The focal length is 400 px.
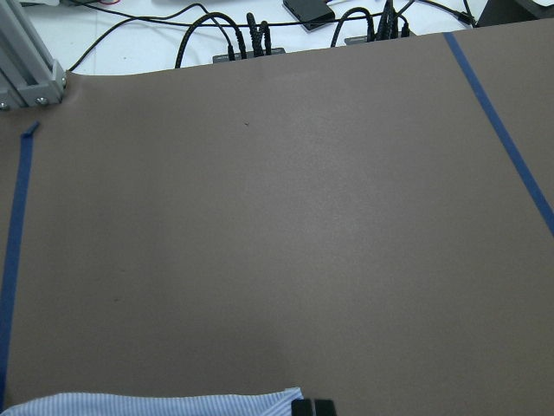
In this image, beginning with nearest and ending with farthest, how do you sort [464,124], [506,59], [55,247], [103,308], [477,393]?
[477,393]
[103,308]
[55,247]
[464,124]
[506,59]

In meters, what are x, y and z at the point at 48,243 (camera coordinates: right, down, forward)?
(-0.170, 0.028, 0.296)

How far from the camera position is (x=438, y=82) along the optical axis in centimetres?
37.5

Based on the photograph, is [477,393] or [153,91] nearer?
[477,393]

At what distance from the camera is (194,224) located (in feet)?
1.00

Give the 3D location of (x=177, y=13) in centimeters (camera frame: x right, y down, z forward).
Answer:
(-14.3, -27.4, 56.7)

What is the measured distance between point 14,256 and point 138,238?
0.293 ft

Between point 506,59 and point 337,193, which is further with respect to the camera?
point 506,59

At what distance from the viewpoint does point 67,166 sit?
0.33 m

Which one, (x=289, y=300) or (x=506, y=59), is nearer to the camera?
(x=289, y=300)

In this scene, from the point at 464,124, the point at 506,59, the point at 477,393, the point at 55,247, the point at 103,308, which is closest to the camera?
the point at 477,393

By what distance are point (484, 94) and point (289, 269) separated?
0.810 feet

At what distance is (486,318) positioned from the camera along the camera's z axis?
0.886ft

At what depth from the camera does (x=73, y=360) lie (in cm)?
25.7

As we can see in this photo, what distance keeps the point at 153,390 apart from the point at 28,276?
124 millimetres

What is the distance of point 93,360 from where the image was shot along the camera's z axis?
10.12 inches

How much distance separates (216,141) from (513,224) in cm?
24.4

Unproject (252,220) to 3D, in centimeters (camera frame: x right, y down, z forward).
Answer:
(-2.0, 1.1, 30.6)

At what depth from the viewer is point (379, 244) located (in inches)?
11.65

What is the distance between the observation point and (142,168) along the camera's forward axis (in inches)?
12.93

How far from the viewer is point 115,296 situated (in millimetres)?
277

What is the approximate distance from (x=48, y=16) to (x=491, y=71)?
0.59 m

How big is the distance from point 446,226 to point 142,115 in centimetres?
27.1
